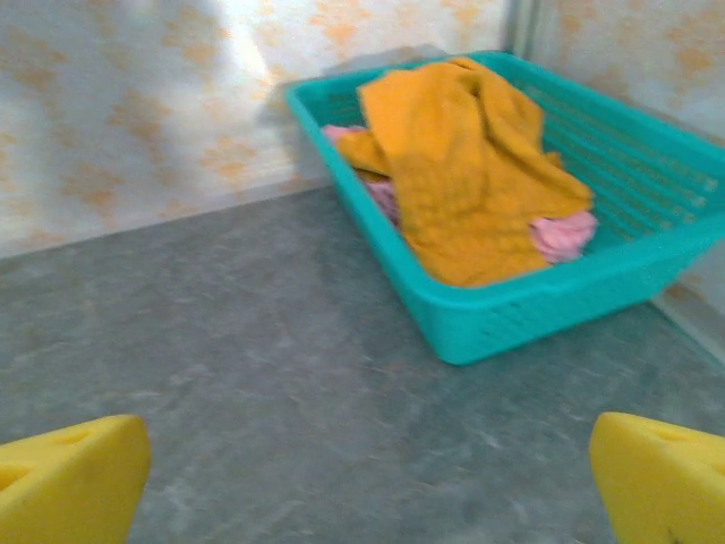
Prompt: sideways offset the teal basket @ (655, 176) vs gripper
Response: 22.5 cm right

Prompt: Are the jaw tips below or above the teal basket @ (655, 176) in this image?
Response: below

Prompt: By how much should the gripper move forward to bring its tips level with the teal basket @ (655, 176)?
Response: 27.2 cm

